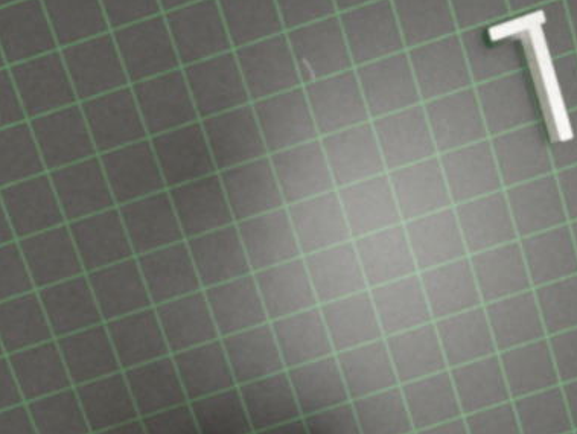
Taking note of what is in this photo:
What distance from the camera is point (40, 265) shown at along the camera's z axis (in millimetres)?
147

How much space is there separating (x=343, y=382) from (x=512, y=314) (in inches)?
2.13

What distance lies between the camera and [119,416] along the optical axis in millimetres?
148

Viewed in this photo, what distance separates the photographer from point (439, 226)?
148mm

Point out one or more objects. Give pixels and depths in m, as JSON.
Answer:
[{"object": "hex key", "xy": [538, 66], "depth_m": 0.142}]

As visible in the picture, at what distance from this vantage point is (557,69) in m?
0.15

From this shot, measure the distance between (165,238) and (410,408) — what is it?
0.292ft

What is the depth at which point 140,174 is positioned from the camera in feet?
0.48

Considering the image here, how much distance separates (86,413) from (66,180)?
6.9cm

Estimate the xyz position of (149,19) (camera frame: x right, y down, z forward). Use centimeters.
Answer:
(-3.9, -5.5, 14.6)

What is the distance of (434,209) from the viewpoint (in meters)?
0.15

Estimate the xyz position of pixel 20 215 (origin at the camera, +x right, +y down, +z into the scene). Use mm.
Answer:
(-77, 0, 147)

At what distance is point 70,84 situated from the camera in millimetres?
146

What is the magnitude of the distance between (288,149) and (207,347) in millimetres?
63

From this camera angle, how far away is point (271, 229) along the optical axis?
0.15 metres
